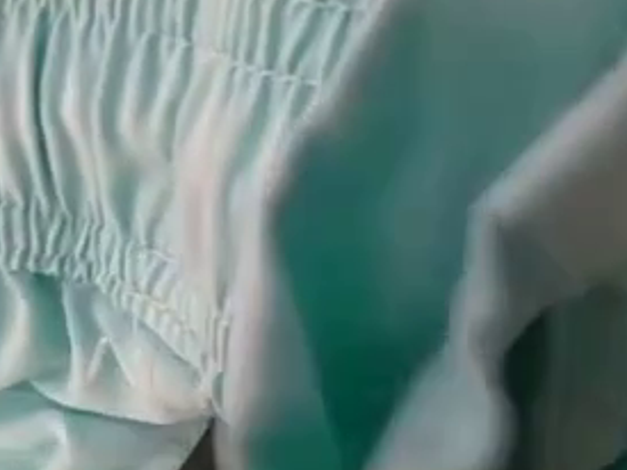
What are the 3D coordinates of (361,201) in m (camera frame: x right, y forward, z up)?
(0.006, 0.100, 0.004)

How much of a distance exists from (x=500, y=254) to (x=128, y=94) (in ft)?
0.246

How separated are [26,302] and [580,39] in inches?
4.21

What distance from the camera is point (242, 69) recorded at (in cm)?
12.4

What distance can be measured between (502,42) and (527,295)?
33 mm

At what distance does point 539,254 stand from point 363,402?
0.028 meters

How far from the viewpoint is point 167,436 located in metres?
0.131

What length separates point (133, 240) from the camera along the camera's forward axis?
0.135m

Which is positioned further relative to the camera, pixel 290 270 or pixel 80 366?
pixel 80 366

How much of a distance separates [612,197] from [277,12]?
5.9 cm

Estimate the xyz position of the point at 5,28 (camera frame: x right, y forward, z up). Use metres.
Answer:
(-0.060, 0.141, 0.040)

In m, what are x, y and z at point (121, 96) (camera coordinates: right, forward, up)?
(-0.035, 0.133, 0.025)

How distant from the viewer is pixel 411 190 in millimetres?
100

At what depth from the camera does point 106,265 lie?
13.7 centimetres

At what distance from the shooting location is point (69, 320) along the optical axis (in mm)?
140

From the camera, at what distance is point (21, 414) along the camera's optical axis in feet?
0.465

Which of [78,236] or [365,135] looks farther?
[78,236]

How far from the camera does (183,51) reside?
5.10 inches

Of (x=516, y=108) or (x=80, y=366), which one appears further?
(x=80, y=366)

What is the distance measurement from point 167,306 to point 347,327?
0.044 m

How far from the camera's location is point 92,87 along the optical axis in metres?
0.134
